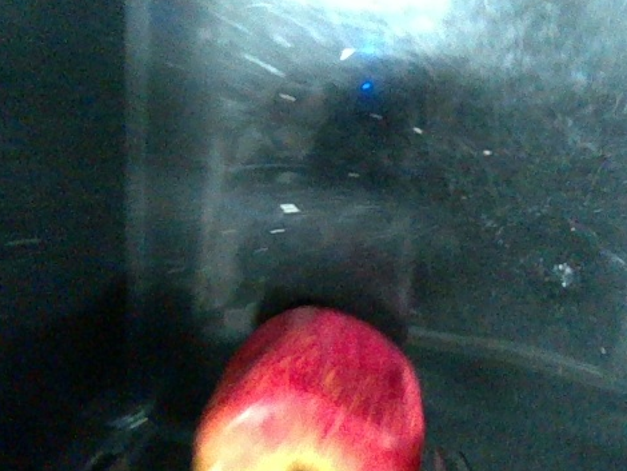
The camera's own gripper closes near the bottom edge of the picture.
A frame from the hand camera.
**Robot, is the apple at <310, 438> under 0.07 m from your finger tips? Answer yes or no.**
Yes.

